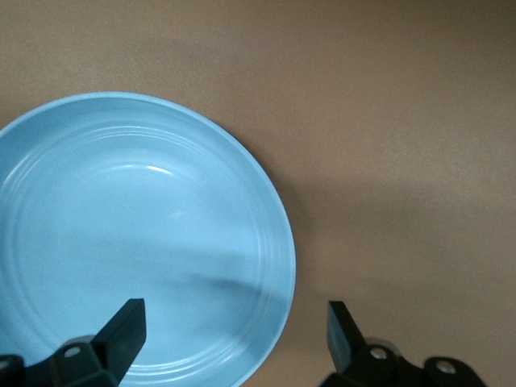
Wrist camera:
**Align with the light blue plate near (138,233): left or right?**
left

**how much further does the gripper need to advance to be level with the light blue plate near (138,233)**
3.3 cm

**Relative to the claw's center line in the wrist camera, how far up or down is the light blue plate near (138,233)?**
up: 3.2 cm

